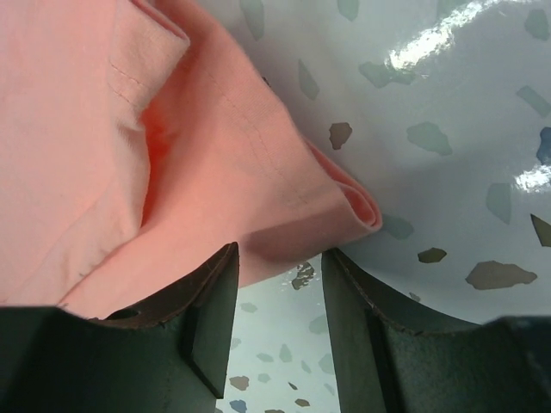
The camera's distance to the spot at pixel column 187, row 151 comes out to 16.2 cm.
The camera's distance to the spot at pixel column 182, row 144 comes out to 16.2 cm.
The camera's distance to the spot at pixel column 65, row 130 comes out to 21.6 cm.
The camera's distance to the spot at pixel column 130, row 343 comes out to 4.6 cm.
The camera's distance to the spot at pixel column 196, row 330 comes out to 7.7 cm.
The camera's distance to the spot at pixel column 446, row 37 comes out to 10.2 cm.
